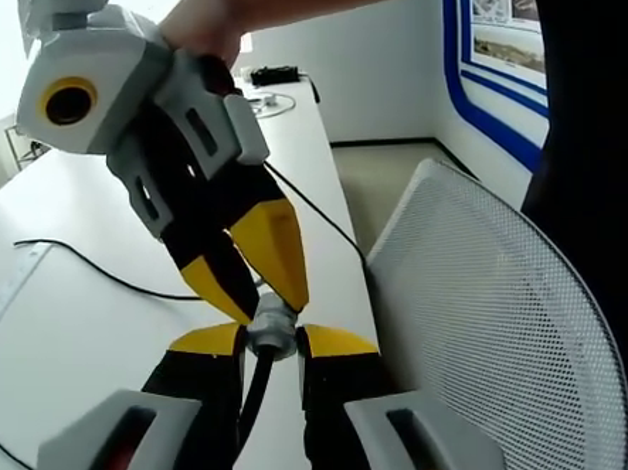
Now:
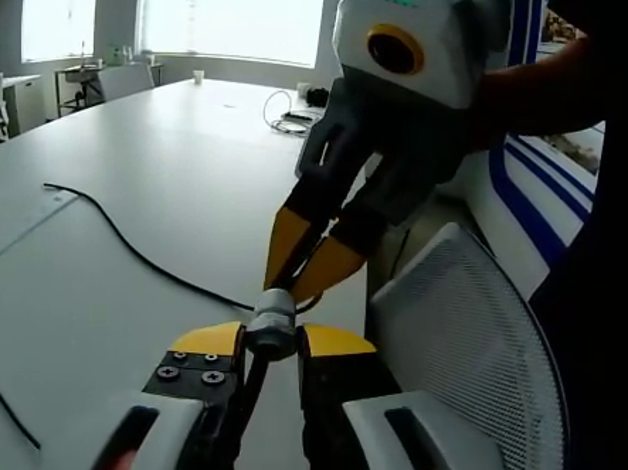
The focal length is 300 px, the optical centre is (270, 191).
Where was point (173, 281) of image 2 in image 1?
[161, 299]
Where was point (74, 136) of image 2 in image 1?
[35, 187]
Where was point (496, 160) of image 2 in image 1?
[455, 89]
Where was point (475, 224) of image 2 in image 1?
[450, 154]
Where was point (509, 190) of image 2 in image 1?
[475, 113]
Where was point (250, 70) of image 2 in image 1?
hidden
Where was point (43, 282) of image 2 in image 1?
[40, 339]
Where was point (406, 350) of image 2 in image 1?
[416, 301]
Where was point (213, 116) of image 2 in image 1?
hidden
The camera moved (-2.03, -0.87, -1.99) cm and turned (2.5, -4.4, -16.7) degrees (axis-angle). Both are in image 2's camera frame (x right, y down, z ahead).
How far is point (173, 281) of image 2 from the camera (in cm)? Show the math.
Same point in image 1: (161, 299)
Lens distortion: too large to triangulate
Estimated depth ≈ 39.2 cm
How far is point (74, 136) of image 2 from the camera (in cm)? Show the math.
Same point in image 1: (35, 187)
Lens distortion: too large to triangulate
Estimated depth ≈ 84.8 cm
